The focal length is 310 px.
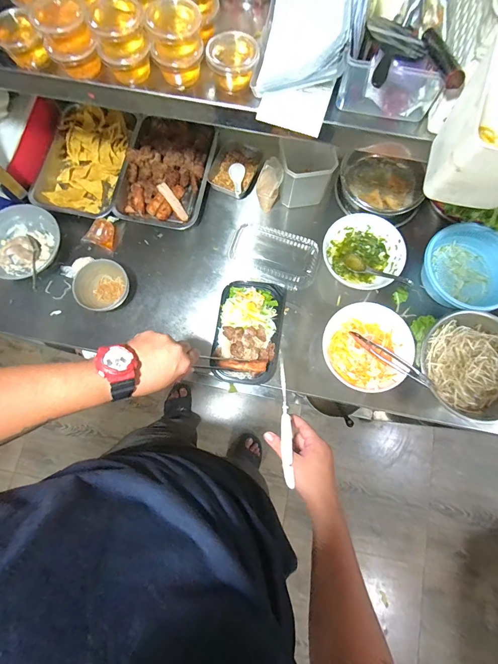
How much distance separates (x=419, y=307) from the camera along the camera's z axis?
71.8 centimetres

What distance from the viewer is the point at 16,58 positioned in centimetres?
38.8

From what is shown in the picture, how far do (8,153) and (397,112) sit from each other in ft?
2.796

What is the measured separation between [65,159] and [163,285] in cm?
43.2

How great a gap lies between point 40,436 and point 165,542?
1416mm

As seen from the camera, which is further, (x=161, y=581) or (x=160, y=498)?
(x=160, y=498)

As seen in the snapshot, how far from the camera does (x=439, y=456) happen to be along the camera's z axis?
4.773 feet

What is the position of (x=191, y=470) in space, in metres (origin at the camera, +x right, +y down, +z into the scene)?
(-0.073, 0.175, 0.395)

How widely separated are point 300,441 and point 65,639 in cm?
41.3

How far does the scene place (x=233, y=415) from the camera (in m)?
1.514

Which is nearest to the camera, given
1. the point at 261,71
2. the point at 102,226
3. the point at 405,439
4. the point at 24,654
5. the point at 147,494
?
the point at 24,654

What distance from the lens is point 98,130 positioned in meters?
0.776

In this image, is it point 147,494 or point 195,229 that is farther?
point 195,229

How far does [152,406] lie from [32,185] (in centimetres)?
100.7

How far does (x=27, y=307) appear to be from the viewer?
73.4cm

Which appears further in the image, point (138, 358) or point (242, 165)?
point (242, 165)

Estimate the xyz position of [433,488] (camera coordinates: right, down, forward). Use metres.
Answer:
(0.849, 0.720, 1.432)

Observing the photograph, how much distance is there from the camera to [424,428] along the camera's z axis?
1471mm

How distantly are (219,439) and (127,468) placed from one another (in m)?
1.196

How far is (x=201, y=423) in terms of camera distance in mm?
1509

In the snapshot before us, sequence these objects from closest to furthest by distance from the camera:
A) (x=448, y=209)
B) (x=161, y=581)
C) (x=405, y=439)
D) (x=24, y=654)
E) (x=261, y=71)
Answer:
(x=24, y=654), (x=161, y=581), (x=261, y=71), (x=448, y=209), (x=405, y=439)

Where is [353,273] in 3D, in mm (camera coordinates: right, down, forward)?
(242, -135, 719)

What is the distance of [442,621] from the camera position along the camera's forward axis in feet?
4.294
